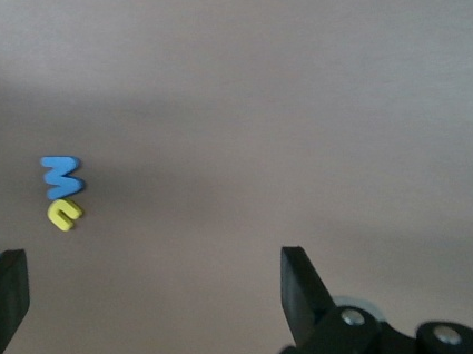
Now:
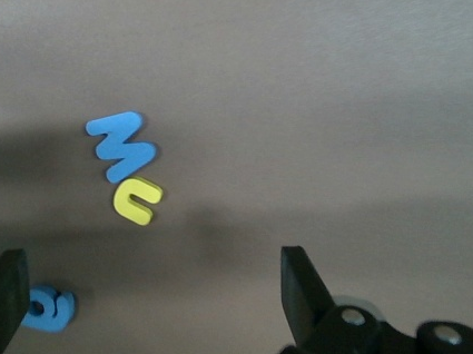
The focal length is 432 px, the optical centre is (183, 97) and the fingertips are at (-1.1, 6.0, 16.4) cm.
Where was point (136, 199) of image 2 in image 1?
[62, 213]
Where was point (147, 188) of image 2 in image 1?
[71, 208]
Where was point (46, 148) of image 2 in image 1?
[4, 167]
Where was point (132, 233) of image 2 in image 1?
[56, 233]
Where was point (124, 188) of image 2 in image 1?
[55, 204]
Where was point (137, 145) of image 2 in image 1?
[71, 179]
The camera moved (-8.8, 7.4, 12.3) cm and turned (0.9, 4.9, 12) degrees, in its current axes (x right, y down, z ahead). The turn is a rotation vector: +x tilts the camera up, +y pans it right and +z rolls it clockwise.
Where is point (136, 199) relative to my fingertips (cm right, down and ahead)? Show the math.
Same point in image 1: (62, 213)
Lens distortion: small
Corrected for the turn = (62, 213) rotated by (-0.9, -4.9, -12) degrees = (49, 251)
Parallax in x = 49 - 136 = -87 px
Pixels from centre = 49 - 183 = -134 px
Depth = (focal length * move right - pixels from centre * move ahead) / parallax = (432 * (-8.8) - (-134) * 12.3) / (-87) = (-3801.6 - (-1648.2)) / (-87) = -2153.4 / (-87) = 24.8 cm
Right of the camera = (x - centre x) * depth / focal length = (136 - 183) * 24.8 / 432 = -2.7 cm
Down from the camera = (y - centre y) * depth / focal length = (199 - 97) * 24.8 / 432 = 5.9 cm
Offset = (right, down, depth) - fingertips = (-2.7, 5.9, 24.8) - (-1.1, 6.0, 16.4) = (-1.6, -0.1, 8.4) cm
Between the fingers? no
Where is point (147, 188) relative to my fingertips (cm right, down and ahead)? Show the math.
Same point in image 1: (71, 208)
Lens distortion: small
Corrected for the turn = (71, 208) rotated by (-0.9, -4.9, -12) degrees = (58, 243)
Parallax in x = 58 - 147 = -89 px
Pixels from centre = 58 - 183 = -125 px
Depth = (focal length * move right - pixels from centre * move ahead) / parallax = (432 * (-8.8) - (-125) * 12.3) / (-89) = (-3801.6 - (-1537.5)) / (-89) = -2264.1 / (-89) = 25.4 cm
Right of the camera = (x - centre x) * depth / focal length = (147 - 183) * 25.4 / 432 = -2.1 cm
Down from the camera = (y - centre y) * depth / focal length = (188 - 97) * 25.4 / 432 = 5.4 cm
Offset = (right, down, depth) - fingertips = (-2.1, 5.4, 25.4) - (-1.1, 6.0, 16.4) = (-1.0, -0.6, 9.0) cm
Between the fingers? no
